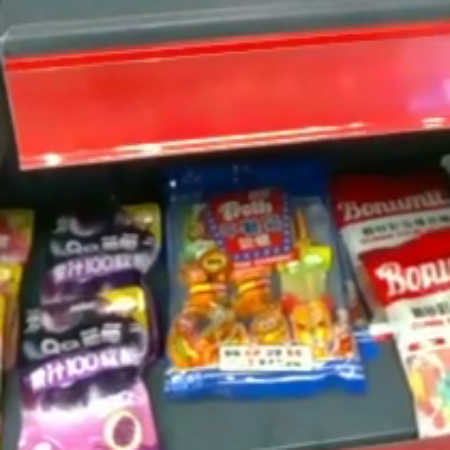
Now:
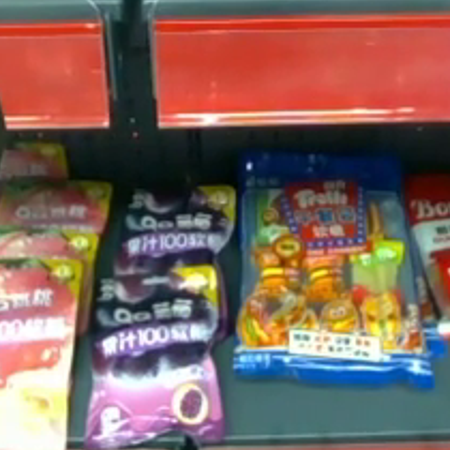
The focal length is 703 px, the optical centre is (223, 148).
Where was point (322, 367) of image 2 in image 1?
[255, 381]
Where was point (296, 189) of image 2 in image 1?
[221, 202]
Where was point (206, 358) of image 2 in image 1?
[138, 383]
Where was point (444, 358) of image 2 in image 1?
[376, 360]
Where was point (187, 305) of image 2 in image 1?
[116, 329]
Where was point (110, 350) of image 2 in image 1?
[38, 383]
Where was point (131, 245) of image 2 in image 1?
[57, 272]
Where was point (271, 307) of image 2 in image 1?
[200, 324]
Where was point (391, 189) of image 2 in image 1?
[315, 194]
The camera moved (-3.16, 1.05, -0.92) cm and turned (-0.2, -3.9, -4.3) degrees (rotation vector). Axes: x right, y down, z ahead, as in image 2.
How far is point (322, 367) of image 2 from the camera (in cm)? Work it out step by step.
Match in image 1: (255, 381)
Lens distortion: small
With the camera's turn undone = (255, 381) rotated by (0.2, 3.9, 4.3) degrees = (285, 383)
Disparity in x = 285 − 322 = -37 px
Pixels from centre = 285 − 223 = 62 px
Depth = (focal length × move right − pixels from centre × move ahead) / disparity = (703 × (-3.16) − 62 × (-0.92)) / (-37) = (-2221.48 − (-57.04)) / (-37) = -2164.44 / (-37) = 58.5 cm
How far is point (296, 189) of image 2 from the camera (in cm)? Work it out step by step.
Match in image 1: (221, 202)
Lens distortion: small
With the camera's turn undone = (221, 202) rotated by (0.2, 3.9, 4.3) degrees = (265, 201)
Disparity in x = 265 − 296 = -31 px
Pixels from centre = 265 − 223 = 42 px
Depth = (focal length × move right − pixels from centre × move ahead) / disparity = (703 × (-3.16) − 42 × (-0.92)) / (-31) = (-2221.48 − (-38.64)) / (-31) = -2182.84 / (-31) = 70.4 cm
